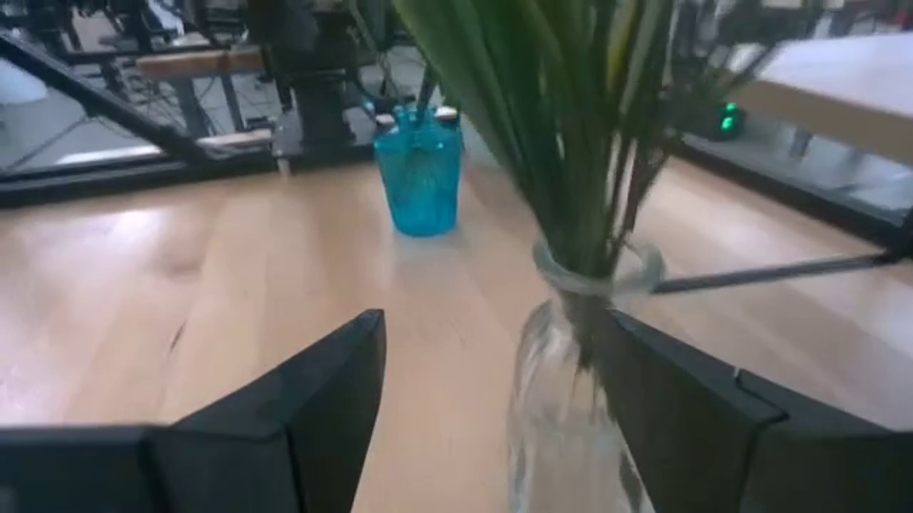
Q: lateral delta fingertips to the blue vase
Answer in mm. Count right as positive.
A: -39
Q: If the hand keeps moving straight where it points, how far until the fingertips are level with the blue vase (mm)?
A: 255
